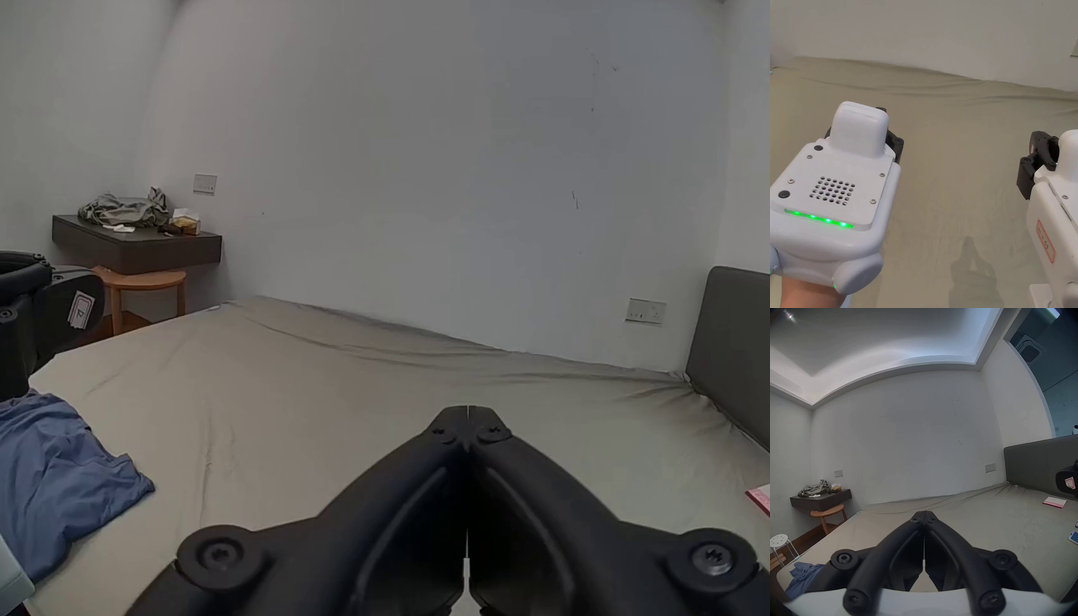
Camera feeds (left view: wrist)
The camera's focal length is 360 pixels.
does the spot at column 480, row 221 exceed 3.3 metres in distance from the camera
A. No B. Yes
A
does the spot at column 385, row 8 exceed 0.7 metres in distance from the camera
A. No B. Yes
B
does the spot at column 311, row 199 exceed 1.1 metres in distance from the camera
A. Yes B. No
A
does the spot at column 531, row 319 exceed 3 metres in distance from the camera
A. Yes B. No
B
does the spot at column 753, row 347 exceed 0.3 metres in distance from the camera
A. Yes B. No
A
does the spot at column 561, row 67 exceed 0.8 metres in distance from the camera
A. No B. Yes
B
